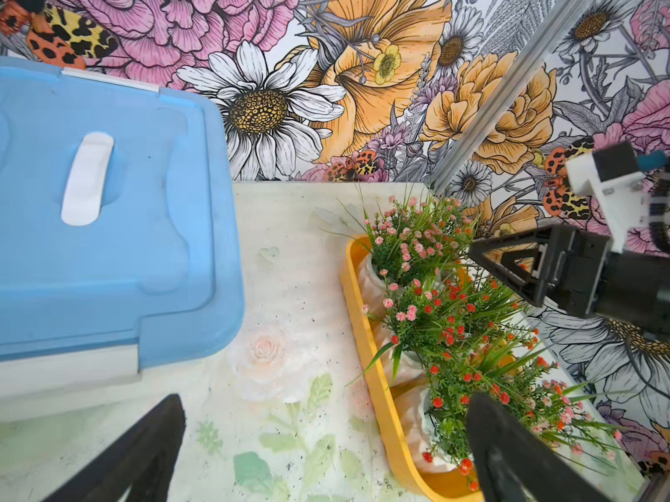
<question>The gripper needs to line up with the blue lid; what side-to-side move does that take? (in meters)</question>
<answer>0.195 metres left</answer>
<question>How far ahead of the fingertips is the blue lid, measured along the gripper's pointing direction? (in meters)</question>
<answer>approx. 0.098 metres</answer>
